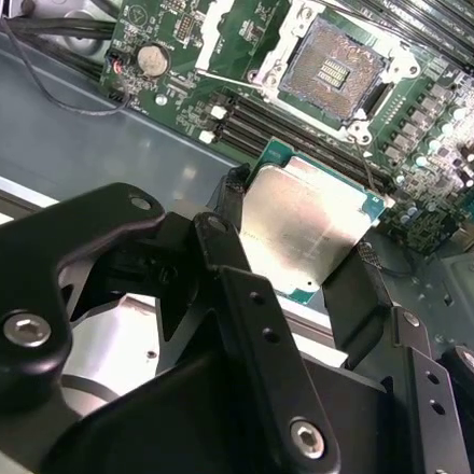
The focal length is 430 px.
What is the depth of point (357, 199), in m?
0.146
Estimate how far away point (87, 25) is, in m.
0.290
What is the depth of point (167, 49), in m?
0.289
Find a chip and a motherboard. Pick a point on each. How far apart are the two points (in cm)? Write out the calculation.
Chip: at (334, 71), depth ≈ 29.1 cm
Motherboard: at (396, 91), depth ≈ 29.9 cm
Difference in the image plane ≈ 4.7 cm
Depth difference = 29.9 - 29.1 = 0.8 cm
Straight-line distance = sqrt(difference in the image plane^2 + depth difference^2) = sqrt(4.7^2 + 0.8^2) = 4.8 cm
